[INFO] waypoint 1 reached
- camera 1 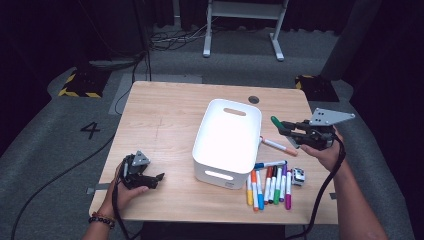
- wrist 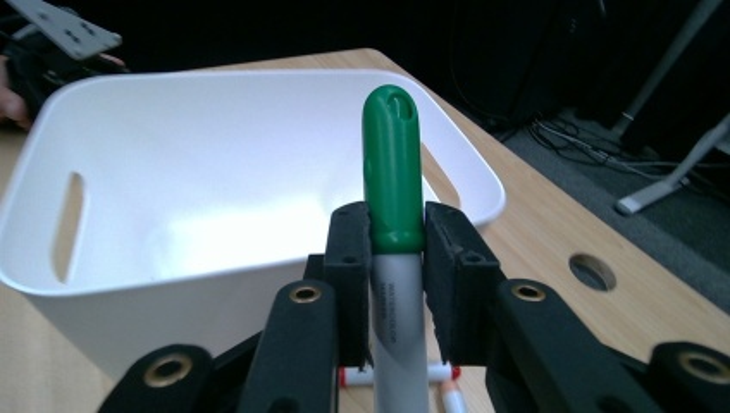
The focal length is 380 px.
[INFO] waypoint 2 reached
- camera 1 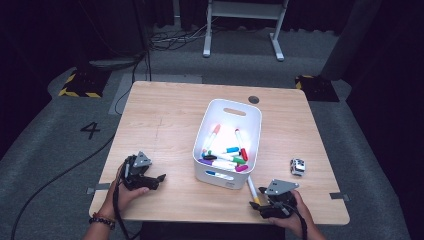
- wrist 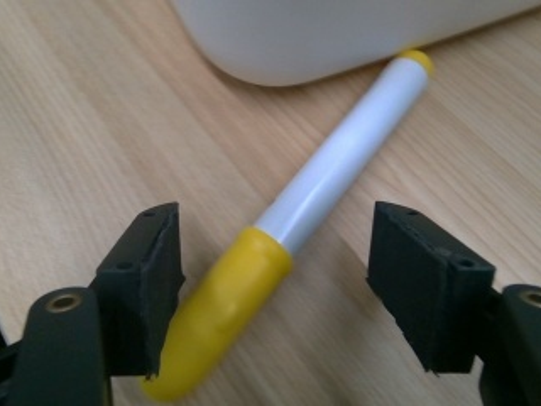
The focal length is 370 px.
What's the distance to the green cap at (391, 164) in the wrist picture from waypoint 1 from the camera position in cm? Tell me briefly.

10.1 centimeters, roughly.

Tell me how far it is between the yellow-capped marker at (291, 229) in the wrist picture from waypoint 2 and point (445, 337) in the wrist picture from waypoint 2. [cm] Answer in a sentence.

It's about 4.4 centimeters.

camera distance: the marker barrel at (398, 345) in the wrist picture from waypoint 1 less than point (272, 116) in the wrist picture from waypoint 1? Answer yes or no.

yes

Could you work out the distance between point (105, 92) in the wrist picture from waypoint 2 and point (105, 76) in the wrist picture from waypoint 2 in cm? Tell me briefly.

0.7 centimeters

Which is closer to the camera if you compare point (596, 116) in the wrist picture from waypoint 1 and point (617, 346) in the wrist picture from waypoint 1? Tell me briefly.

Closer: point (617, 346) in the wrist picture from waypoint 1

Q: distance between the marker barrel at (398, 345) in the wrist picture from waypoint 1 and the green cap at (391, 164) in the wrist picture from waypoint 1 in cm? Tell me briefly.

approx 4.7 centimeters

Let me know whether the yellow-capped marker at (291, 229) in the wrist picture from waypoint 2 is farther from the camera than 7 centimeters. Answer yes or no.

yes

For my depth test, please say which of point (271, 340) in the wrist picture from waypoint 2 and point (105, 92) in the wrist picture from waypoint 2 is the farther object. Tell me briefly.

Looks like point (105, 92) in the wrist picture from waypoint 2.

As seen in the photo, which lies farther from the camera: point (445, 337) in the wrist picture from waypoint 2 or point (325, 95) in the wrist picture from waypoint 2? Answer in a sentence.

Point (325, 95) in the wrist picture from waypoint 2 is deeper.

